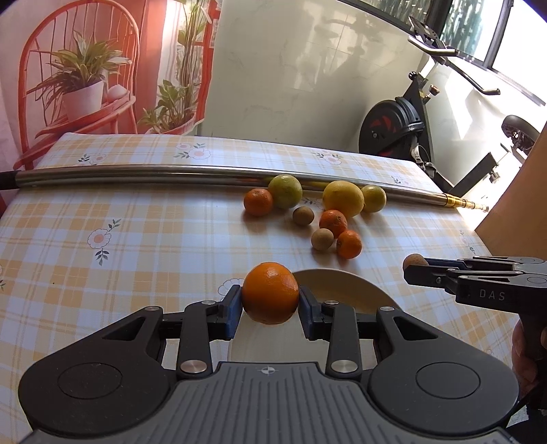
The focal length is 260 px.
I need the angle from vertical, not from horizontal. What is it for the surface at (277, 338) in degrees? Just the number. 84
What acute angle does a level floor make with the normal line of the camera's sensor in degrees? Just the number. 42
